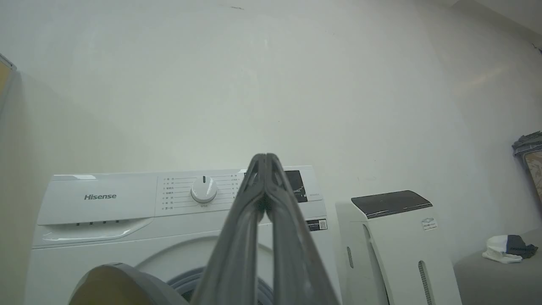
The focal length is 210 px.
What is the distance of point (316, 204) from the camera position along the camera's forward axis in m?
0.532

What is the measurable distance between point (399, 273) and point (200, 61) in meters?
1.201

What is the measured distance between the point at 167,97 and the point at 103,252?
68.9 cm

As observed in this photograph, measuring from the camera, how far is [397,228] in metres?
0.743

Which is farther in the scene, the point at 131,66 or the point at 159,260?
the point at 131,66

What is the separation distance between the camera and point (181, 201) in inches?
17.74

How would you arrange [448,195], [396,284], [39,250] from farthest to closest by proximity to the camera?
[448,195] → [396,284] → [39,250]

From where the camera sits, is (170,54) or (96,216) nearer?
(96,216)

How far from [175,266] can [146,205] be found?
5.39 inches

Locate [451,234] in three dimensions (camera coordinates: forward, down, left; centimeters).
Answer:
(108.9, 48.3, -101.6)

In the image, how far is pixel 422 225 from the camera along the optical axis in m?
0.774

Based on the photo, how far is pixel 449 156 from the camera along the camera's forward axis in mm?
1243

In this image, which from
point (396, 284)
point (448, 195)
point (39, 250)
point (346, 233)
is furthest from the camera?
point (448, 195)

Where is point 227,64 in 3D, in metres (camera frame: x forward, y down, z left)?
(1.032, -0.417, 0.204)

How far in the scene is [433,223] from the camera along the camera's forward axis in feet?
2.589

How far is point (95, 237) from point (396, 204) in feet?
3.089

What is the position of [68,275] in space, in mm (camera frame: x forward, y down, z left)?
(355, 233, 363)

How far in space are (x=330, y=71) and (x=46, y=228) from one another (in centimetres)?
127.6

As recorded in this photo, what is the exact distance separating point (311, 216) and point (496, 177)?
5.423 ft

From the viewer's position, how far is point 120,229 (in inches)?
15.89

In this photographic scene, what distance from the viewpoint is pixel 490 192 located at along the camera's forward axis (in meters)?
1.258

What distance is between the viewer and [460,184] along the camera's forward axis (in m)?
1.208

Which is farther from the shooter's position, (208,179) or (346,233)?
(346,233)
